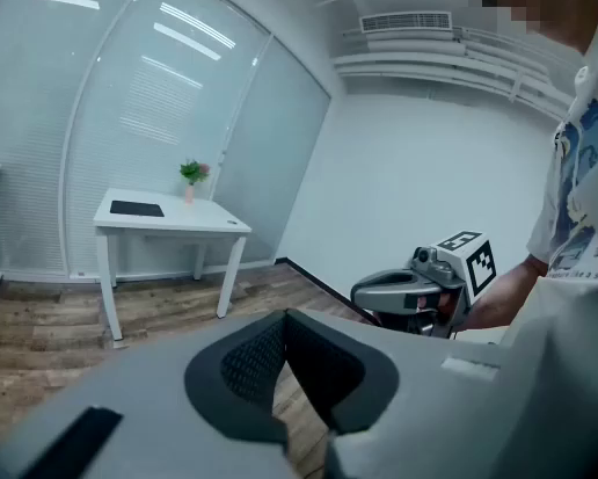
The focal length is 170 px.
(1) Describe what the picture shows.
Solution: A wide-angle view past black gripper jaws shows a nearly empty white room with a wood-look floor, a white table holding flowers in a vase and a dark flat item, and a person at the right holding a gripper with black-and-white square markers.
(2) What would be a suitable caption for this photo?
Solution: A person holds a gripper device in a bright room with a white table by a glass partition.
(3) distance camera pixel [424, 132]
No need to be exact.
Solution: 1.6 m.
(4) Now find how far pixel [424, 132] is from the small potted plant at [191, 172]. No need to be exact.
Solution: 2.4 m.
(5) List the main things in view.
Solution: White table, dark flat item, vase of flowers, glass partition, gripper devices, person's arm, wood-look floor, ceiling pipes
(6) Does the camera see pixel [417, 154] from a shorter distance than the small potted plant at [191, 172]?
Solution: Nope.
